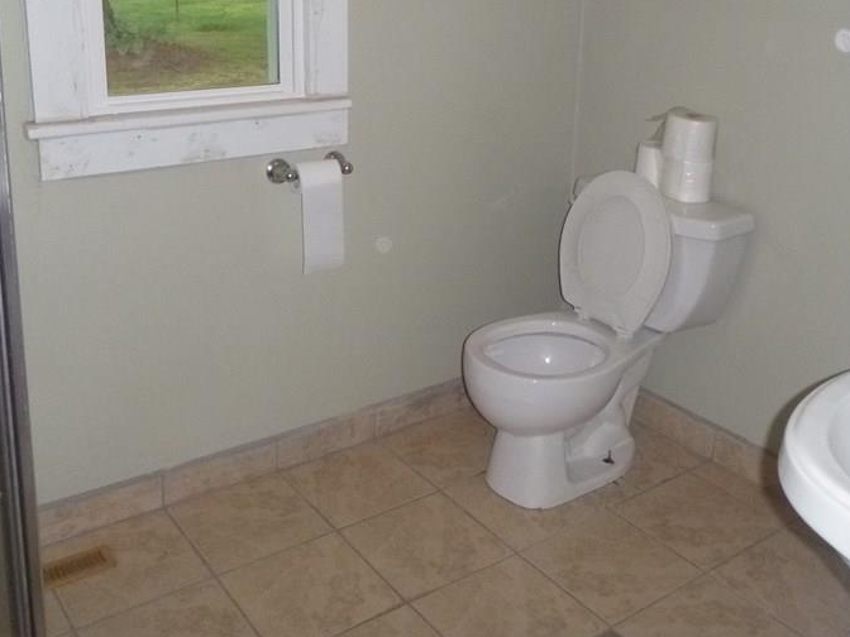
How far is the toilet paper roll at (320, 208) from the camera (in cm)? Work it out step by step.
Opposite edges: (319, 160), (327, 270)
Real size ≈ 27.8 cm
Size in pixels = √((327 − 319)² + (270 − 160)²) = 110 px
Focal length ≈ 940 px
Distance from the camera = focal length × real size ÷ size in pixels = 940 × 27.8 ÷ 110 = 237.6 cm
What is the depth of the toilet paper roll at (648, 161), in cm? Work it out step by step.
Opposite edges: (653, 139), (651, 184)
Real size ≈ 12.3 cm
Size in pixels = √((653 − 651)² + (184 − 139)²) = 45 px
Distance from the camera = focal length × real size ÷ size in pixels = 940 × 12.3 ÷ 45 = 256.9 cm
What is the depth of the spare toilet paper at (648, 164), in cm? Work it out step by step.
Opposite edges: (653, 139), (650, 184)
Real size ≈ 12.3 cm
Size in pixels = √((653 − 650)² + (184 − 139)²) = 45 px
Distance from the camera = focal length × real size ÷ size in pixels = 940 × 12.3 ÷ 45 = 256.9 cm
